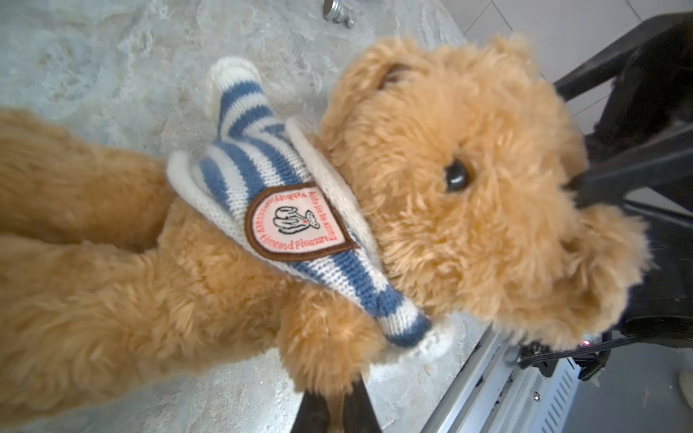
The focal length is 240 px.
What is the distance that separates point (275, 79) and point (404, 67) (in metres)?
0.248

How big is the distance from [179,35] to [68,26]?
0.085 meters

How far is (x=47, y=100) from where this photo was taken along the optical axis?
0.633ft

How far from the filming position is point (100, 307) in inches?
3.63

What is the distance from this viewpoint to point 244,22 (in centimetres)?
29.1

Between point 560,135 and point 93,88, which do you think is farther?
point 93,88

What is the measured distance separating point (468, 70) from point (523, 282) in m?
0.073

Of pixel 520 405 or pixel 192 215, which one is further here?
pixel 520 405

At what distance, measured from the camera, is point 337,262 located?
86 mm

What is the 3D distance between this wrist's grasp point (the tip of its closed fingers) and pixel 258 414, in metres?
0.137

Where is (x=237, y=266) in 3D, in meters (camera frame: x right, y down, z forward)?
(-0.038, 0.013, 0.096)

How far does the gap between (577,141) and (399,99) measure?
77 mm

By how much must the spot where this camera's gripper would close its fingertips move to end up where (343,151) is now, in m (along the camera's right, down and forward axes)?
(0.004, -0.080, 0.000)

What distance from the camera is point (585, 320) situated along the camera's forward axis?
0.085 metres

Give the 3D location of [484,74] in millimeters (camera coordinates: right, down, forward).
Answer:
(53, -52, 85)

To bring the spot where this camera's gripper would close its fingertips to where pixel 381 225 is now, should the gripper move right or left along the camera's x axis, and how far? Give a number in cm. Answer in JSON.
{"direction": "right", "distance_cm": 1.8}

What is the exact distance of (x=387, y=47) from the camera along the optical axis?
9.0 cm

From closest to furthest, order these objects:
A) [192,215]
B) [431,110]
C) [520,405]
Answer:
[431,110] → [192,215] → [520,405]

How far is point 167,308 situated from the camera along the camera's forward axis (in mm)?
94

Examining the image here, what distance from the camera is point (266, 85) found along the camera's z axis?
0.278 meters

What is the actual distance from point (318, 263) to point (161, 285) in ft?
0.217

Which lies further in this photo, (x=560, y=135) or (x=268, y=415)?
(x=268, y=415)

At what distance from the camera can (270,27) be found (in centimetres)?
30.4

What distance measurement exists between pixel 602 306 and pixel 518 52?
94 mm

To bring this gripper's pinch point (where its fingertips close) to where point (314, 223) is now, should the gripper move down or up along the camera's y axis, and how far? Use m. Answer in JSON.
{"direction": "up", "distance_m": 0.053}

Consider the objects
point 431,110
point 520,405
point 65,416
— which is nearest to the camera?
point 431,110

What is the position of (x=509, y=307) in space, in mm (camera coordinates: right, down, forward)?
(66, 27, 91)
